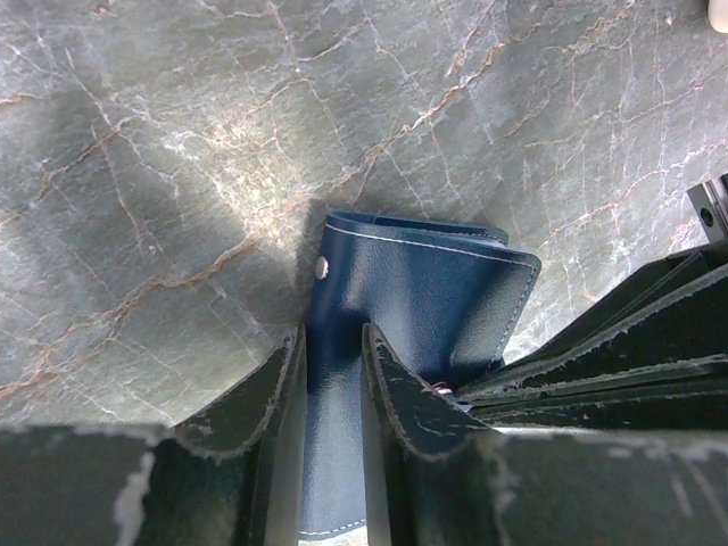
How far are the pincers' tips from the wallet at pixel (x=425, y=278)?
33 millimetres
